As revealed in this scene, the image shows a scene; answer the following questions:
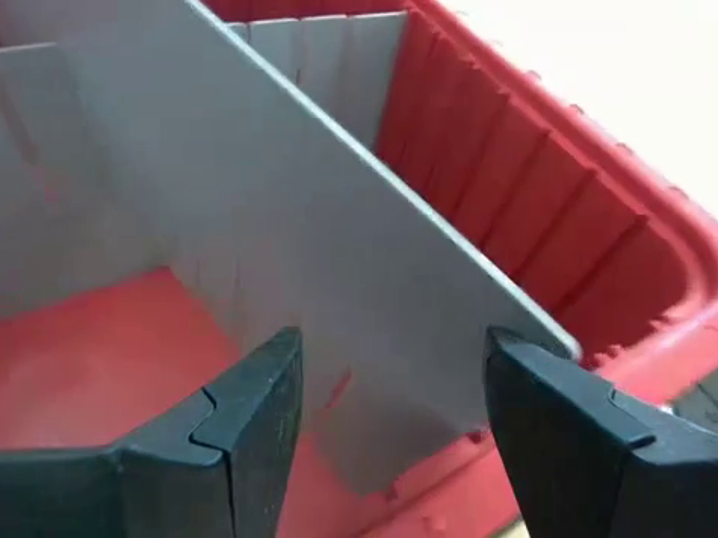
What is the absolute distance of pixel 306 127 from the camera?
0.447 feet

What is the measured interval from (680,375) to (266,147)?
0.16m

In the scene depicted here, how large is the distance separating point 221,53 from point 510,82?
0.559ft

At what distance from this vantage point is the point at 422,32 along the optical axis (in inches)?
11.70

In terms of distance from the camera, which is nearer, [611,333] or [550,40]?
[611,333]

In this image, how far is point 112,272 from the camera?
1.027 feet

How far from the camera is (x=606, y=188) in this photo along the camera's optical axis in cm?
22.8

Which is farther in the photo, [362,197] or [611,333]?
[611,333]

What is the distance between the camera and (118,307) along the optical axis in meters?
0.31

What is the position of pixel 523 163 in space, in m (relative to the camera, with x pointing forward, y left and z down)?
(0.264, -0.089, -0.057)

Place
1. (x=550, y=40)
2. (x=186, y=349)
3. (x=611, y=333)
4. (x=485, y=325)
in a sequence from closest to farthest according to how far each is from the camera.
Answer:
(x=485, y=325), (x=611, y=333), (x=186, y=349), (x=550, y=40)

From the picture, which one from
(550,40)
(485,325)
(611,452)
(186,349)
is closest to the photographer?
(611,452)

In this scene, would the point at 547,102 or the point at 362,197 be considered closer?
the point at 362,197

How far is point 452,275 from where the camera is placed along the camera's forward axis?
0.12m

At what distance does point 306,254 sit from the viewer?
0.565ft

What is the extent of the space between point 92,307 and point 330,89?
0.20 m

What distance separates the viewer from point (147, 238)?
309mm

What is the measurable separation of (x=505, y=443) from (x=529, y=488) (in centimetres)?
1.0

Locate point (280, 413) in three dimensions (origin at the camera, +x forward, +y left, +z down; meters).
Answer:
(0.081, 0.013, 0.024)

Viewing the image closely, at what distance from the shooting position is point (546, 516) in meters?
0.08

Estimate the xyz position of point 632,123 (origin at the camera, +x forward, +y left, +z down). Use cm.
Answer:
(56.6, -31.7, -16.9)

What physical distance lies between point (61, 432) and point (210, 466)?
259mm

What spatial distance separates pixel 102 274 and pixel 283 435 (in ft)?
0.89
